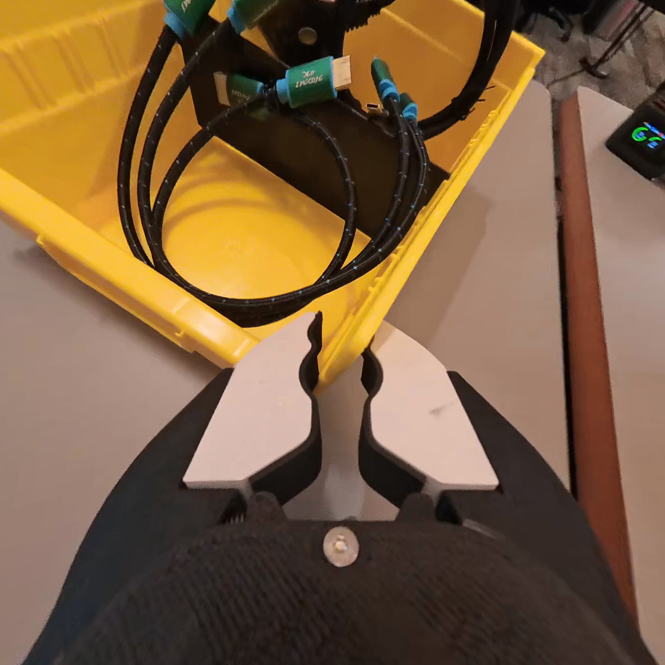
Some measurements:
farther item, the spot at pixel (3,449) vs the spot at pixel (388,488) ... The spot at pixel (3,449).
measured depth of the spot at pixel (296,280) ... 0.213 meters.
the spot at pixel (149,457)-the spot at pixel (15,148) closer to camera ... The spot at pixel (149,457).
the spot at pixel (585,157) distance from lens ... 0.341 meters.
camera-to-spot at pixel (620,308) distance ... 0.250 meters.
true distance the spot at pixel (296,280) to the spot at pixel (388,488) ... 0.163 meters.
